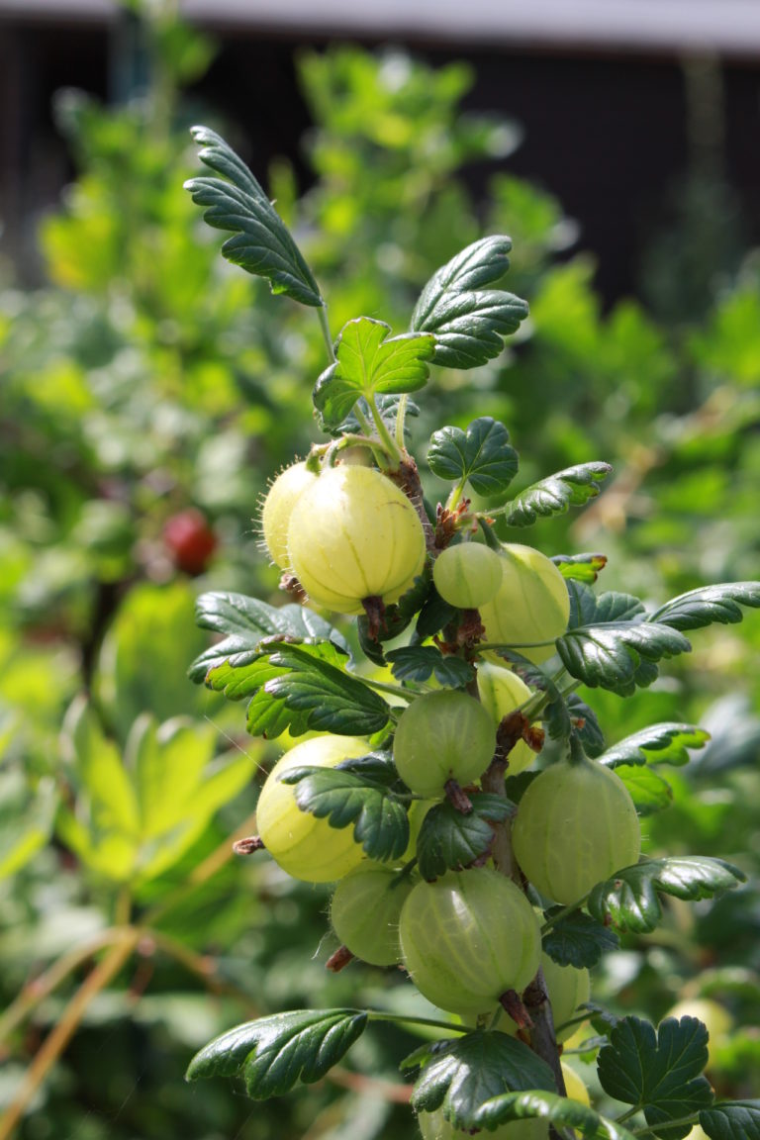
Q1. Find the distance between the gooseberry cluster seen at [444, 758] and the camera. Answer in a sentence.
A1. The camera sees the gooseberry cluster seen at [444, 758] at a depth of 24.0 centimetres.

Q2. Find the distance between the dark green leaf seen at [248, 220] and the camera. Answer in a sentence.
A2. The camera sees the dark green leaf seen at [248, 220] at a depth of 25.4 centimetres.

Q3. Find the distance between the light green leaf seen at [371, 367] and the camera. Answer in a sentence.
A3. The camera sees the light green leaf seen at [371, 367] at a depth of 25.0 centimetres.

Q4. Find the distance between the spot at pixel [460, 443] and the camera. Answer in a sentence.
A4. The camera sees the spot at pixel [460, 443] at a depth of 26.5 centimetres.

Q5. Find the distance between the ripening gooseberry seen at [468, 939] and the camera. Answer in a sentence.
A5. The camera sees the ripening gooseberry seen at [468, 939] at a depth of 23.5 centimetres.

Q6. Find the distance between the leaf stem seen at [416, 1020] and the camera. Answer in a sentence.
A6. The camera sees the leaf stem seen at [416, 1020] at a depth of 24.8 centimetres.

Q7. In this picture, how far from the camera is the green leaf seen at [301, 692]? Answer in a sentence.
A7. The green leaf seen at [301, 692] has a depth from the camera of 24.7 centimetres.

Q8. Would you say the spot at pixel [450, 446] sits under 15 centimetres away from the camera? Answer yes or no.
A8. No.

